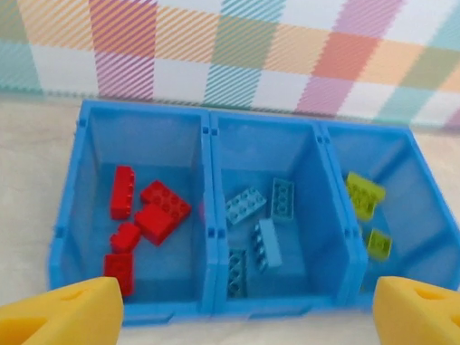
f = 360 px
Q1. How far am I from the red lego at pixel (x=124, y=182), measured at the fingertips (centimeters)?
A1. 39.4cm in a straight line.

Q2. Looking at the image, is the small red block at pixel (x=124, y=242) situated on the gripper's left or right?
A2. That's left.

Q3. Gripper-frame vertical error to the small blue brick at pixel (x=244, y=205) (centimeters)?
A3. Move the gripper 19.8cm down.

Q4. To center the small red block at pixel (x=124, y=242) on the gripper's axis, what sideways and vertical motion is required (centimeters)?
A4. It's 13.9cm left and 19.0cm down.

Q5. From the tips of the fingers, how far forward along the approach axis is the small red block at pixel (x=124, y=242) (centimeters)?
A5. The small red block at pixel (x=124, y=242): 25.9cm.

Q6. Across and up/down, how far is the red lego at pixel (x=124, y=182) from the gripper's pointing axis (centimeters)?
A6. You'd move 15.4cm left and 15.1cm down.

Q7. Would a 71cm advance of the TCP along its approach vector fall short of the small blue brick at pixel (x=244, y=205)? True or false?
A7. False

